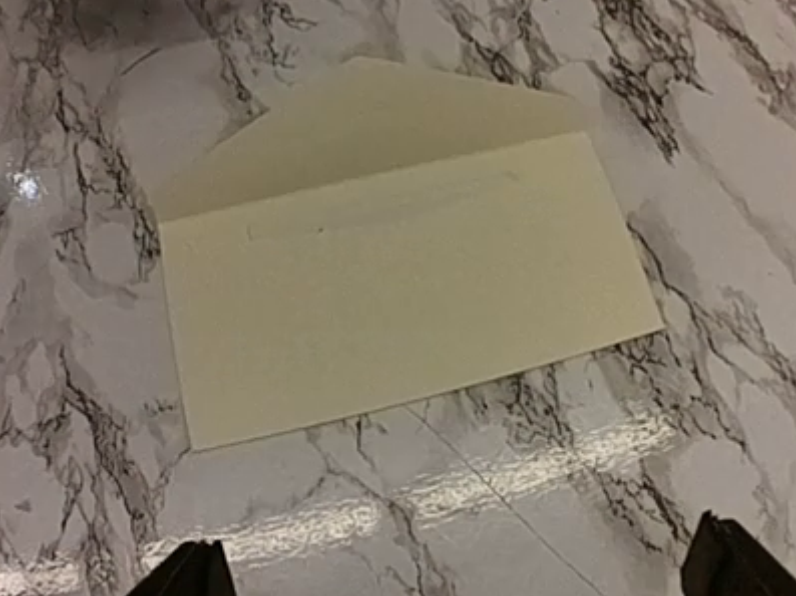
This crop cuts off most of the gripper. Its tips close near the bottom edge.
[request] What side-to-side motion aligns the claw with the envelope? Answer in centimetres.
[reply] 1.4 centimeters left, roughly.
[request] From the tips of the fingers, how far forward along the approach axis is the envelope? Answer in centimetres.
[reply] Close to 22.7 centimeters.
